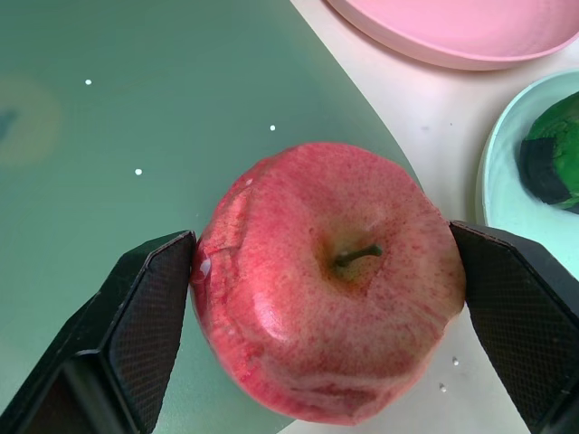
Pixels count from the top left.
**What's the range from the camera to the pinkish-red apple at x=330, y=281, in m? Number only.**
0.081

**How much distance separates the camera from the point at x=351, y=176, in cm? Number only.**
9.3

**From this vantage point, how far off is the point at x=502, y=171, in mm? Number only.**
186

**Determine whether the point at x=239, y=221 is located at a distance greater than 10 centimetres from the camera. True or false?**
false

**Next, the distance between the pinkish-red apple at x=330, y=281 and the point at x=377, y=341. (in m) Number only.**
0.016

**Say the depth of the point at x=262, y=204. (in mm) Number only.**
82

